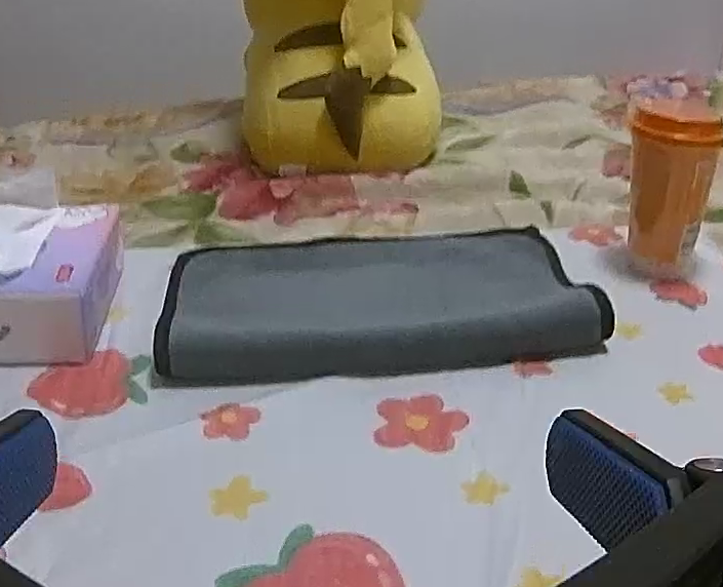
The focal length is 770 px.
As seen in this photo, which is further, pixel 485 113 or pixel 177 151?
pixel 485 113

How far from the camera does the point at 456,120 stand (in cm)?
101.8

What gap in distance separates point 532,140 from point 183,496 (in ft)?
2.41

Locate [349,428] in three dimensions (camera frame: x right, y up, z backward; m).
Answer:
(-0.006, -0.075, -0.421)

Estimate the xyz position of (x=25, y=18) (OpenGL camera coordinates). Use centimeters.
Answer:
(-79.6, 64.7, -160.8)

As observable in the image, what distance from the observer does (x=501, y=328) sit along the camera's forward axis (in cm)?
47.9

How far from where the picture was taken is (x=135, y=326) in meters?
0.52

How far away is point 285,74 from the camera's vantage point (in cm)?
81.1

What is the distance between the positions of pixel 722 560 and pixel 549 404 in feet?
1.20

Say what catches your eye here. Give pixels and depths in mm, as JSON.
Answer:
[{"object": "white strawberry-print cloth", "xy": [350, 472], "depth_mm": 387}, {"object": "tissue box", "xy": [43, 289], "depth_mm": 449}, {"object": "grey towel", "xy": [382, 303], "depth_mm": 520}, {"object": "yellow plush toy", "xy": [340, 14], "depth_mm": 788}, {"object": "orange lidded cup", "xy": [674, 189], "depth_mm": 549}]

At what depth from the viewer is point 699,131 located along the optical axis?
528 mm

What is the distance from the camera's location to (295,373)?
0.46m

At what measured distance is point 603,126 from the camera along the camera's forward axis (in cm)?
101.0

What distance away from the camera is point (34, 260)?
1.540 ft

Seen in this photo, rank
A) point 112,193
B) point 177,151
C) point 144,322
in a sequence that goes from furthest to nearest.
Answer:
point 177,151, point 112,193, point 144,322

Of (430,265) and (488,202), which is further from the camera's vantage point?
(488,202)

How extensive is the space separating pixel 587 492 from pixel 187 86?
69.76 inches

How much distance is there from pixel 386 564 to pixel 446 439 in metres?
0.10
